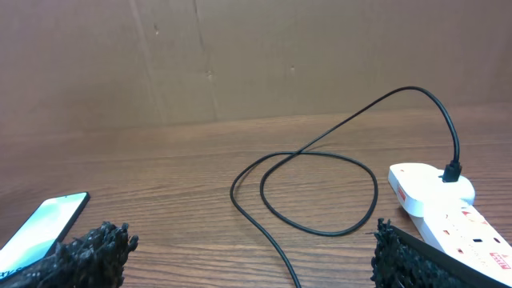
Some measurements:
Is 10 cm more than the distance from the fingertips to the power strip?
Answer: no
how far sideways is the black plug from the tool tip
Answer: 21.0 cm right
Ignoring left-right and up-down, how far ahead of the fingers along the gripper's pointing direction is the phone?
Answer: 20.6 cm
